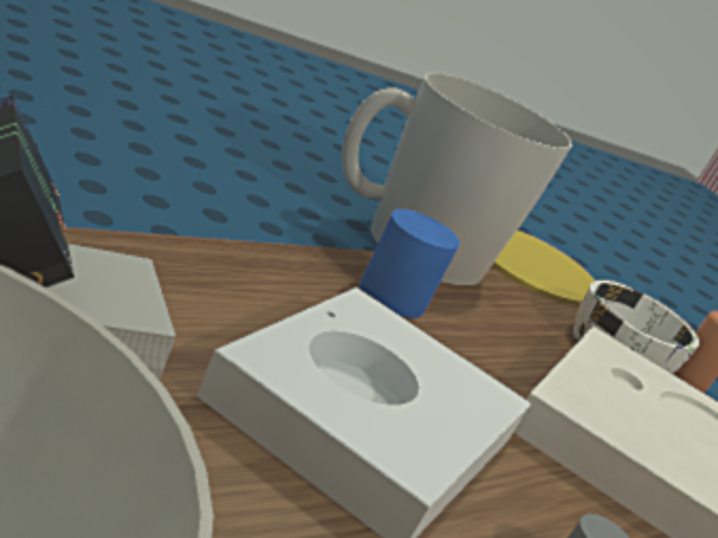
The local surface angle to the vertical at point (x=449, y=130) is 3°.
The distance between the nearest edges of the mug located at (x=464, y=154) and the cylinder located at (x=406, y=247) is 2.5 cm.
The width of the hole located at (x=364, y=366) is 4.8 cm.
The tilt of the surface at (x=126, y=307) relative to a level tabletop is 0°.
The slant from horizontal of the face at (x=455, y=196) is 85°.
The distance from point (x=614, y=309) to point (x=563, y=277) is 5.2 cm.
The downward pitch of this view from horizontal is 23°.
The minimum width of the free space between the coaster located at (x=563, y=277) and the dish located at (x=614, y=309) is 1.8 cm.
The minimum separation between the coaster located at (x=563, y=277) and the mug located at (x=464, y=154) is 1.0 cm.
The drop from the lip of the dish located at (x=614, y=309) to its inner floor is 2.5 cm.
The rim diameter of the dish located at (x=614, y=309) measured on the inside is 6.4 cm.
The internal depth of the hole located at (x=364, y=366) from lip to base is 1.5 cm.
